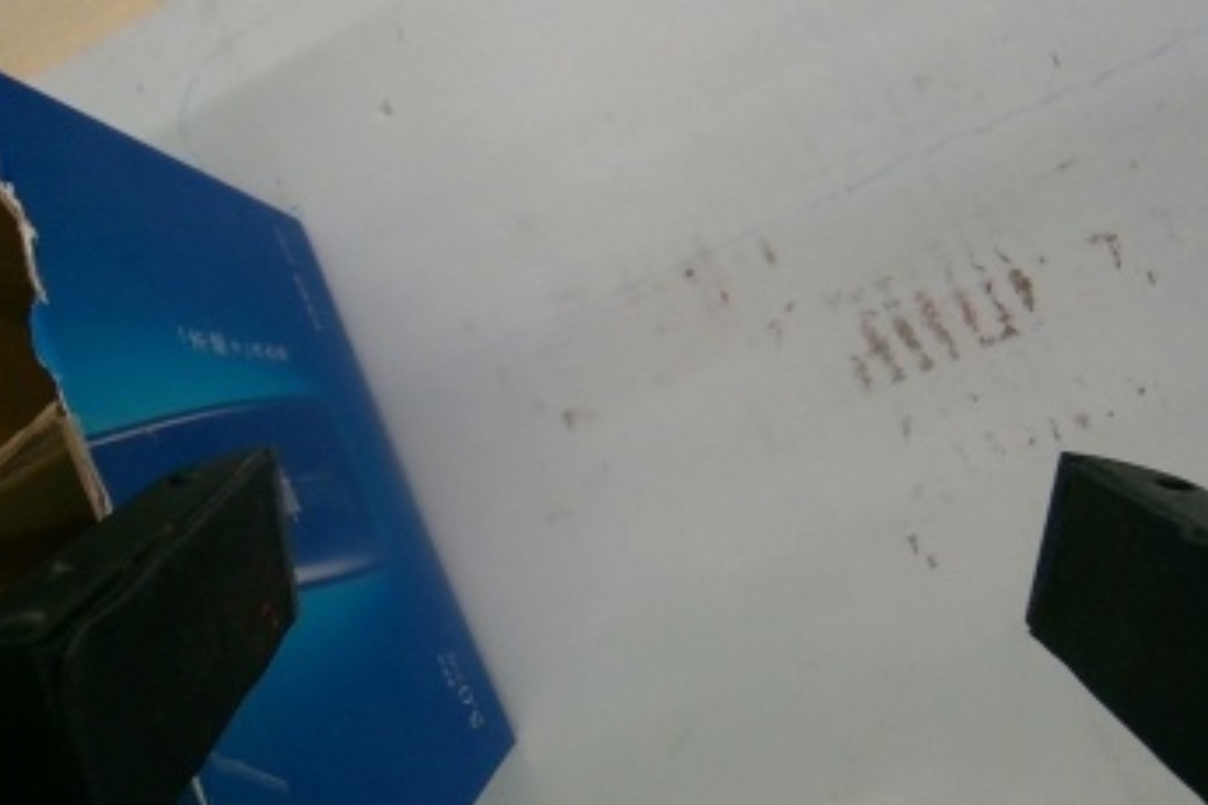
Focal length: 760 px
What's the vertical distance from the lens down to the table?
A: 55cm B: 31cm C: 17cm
B: 31cm
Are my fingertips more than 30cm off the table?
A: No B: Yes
A: No
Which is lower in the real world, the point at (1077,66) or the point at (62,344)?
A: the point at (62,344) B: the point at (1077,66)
B: the point at (1077,66)
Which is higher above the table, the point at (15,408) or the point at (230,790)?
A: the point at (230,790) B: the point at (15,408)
A: the point at (230,790)
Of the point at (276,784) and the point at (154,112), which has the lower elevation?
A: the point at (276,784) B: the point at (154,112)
B: the point at (154,112)
